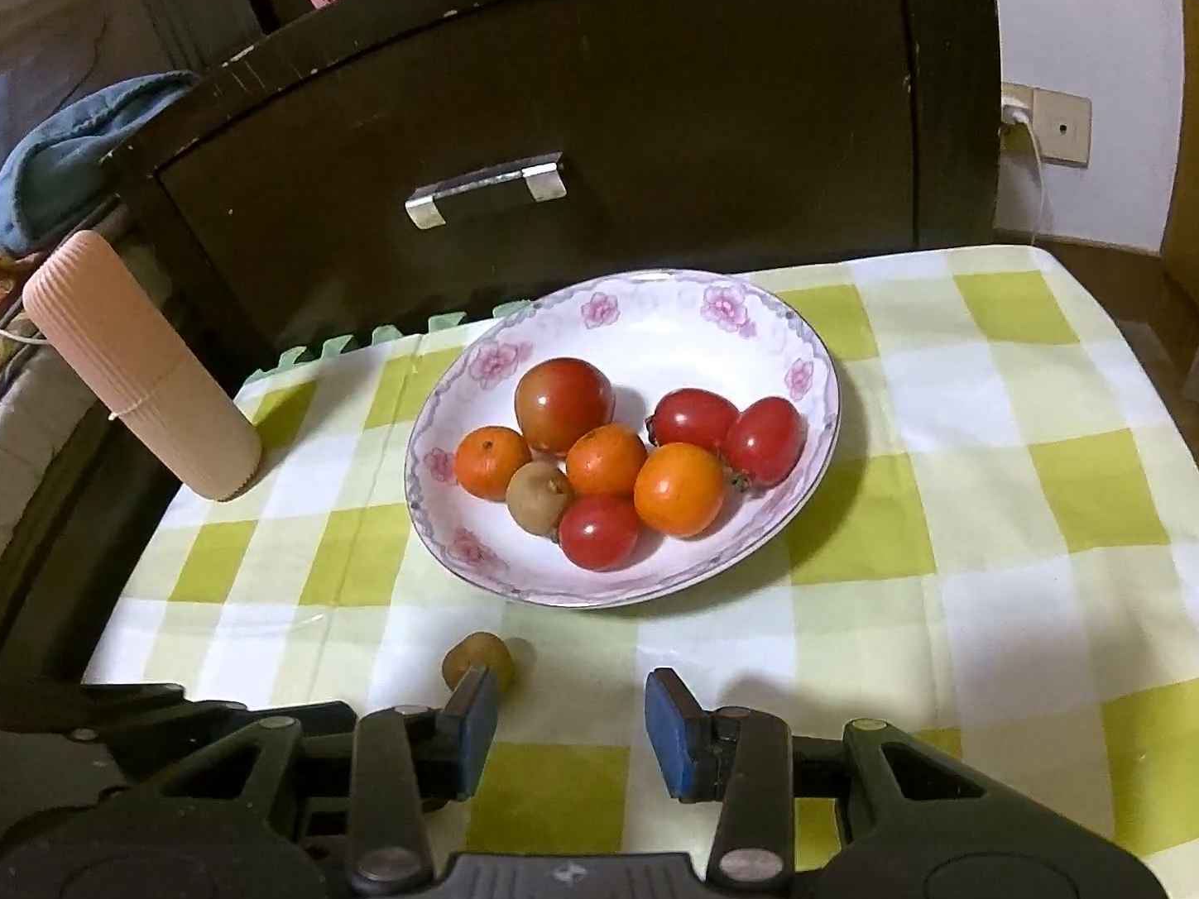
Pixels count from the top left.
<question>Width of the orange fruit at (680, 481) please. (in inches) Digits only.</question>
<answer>1.2</answer>
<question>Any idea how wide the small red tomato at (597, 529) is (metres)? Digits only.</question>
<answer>0.030</answer>
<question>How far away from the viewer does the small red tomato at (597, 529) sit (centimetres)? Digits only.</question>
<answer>21.8</answer>
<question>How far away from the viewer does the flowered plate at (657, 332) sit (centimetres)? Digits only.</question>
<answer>28.8</answer>
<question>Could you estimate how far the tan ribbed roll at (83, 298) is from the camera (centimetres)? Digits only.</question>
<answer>21.5</answer>
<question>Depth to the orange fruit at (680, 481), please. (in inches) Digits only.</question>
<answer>8.3</answer>
